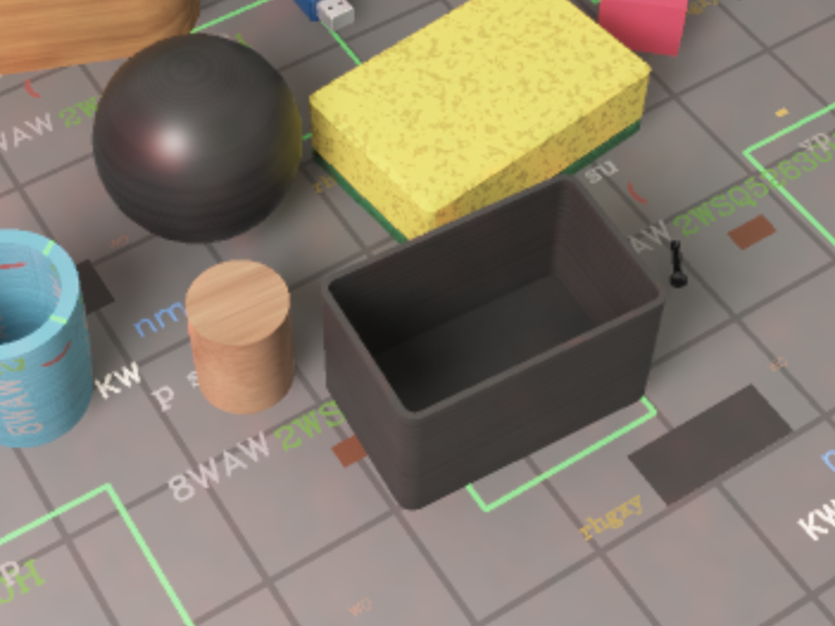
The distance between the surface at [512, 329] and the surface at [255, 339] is 3.5 in.
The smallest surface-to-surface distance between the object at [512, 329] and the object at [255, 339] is 0.4 in.
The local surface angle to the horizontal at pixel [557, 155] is 89°.
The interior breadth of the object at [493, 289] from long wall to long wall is 2.0 in.
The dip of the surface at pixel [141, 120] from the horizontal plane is 38°.
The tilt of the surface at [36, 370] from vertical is 1°.
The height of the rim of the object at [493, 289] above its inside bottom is 1.9 in.
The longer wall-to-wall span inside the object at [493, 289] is 3.2 in.
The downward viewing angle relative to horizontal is 55°.
